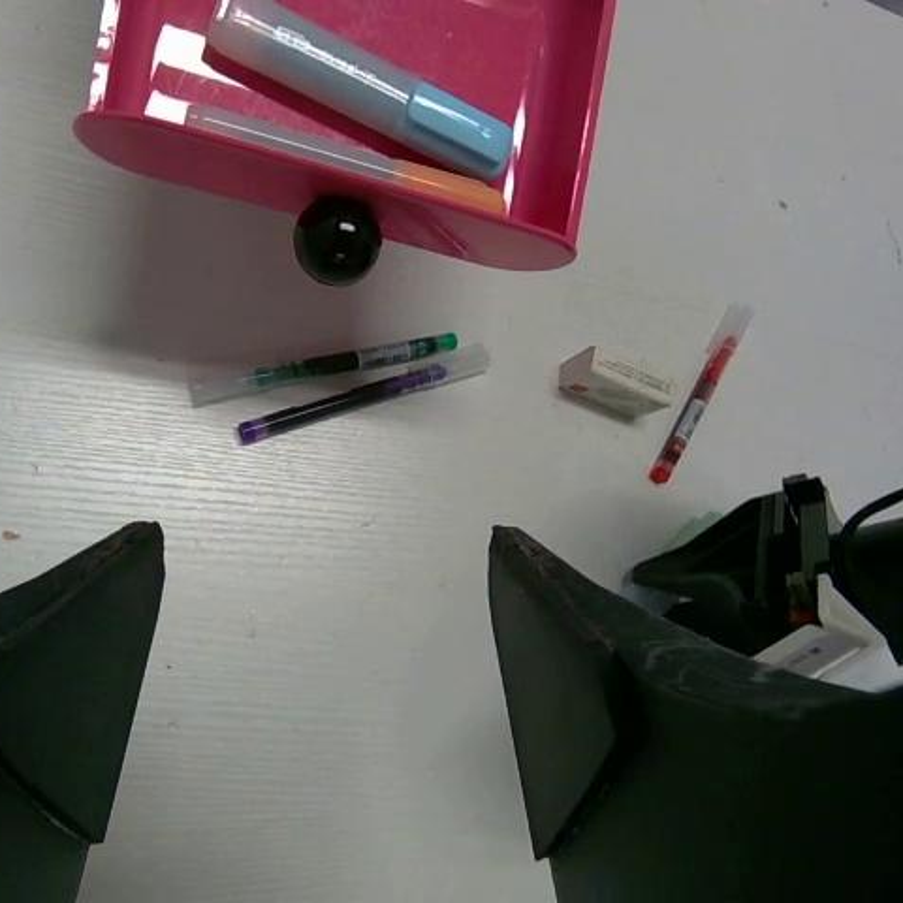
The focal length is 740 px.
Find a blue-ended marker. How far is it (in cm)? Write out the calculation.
Position in the image: (345, 85)
Edges: (348, 118), (377, 57)
Size in the image = sqrt((377 - 348)^2 + (118 - 57)^2) = 68 px
Actual size ≈ 2.3 cm
Depth = focal length * actual size / size in the image = 740 * 2.3 / 68 = 25.0 cm
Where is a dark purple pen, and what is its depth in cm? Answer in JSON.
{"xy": [345, 399], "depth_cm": 36.3}
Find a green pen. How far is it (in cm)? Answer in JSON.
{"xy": [352, 358], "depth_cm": 36.7}
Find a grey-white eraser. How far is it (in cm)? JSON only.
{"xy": [614, 379], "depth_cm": 39.1}
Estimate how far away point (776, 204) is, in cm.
50.7
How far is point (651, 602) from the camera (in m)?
0.40
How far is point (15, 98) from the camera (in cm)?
34.6
